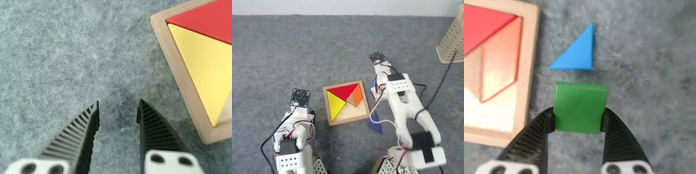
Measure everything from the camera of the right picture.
How much greater is the camera distance to pixel (x=664, y=163) than to the light blue triangle near (x=577, y=52)?
Options: 25 mm | 37 mm | 16 mm
37 mm
Distance of the green square near (x=579, y=108) from the lens?
Options: 17 mm | 32 mm | 60 mm | 115 mm
115 mm
What's the z-distance of pixel (x=551, y=26) from the camera?
Options: 71 mm | 40 mm | 129 mm
129 mm
